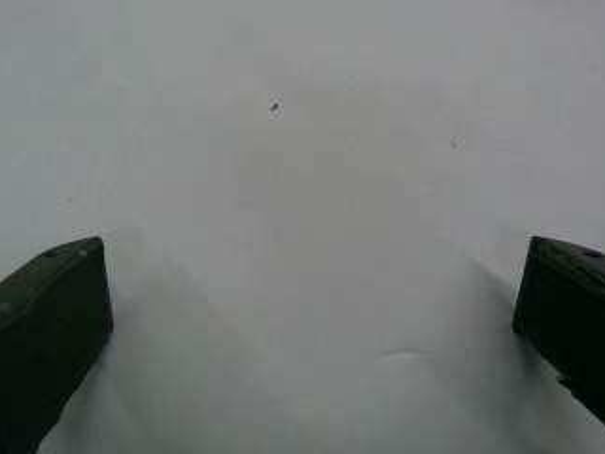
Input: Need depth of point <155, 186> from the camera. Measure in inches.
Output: 4 in.
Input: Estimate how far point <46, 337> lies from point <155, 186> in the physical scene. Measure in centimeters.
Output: 6 cm.
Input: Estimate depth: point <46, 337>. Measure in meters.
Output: 0.06 m.
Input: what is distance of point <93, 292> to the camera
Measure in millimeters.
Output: 75 mm.
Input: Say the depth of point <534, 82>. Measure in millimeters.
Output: 134 mm.
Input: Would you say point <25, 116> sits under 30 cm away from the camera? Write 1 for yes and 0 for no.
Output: 1
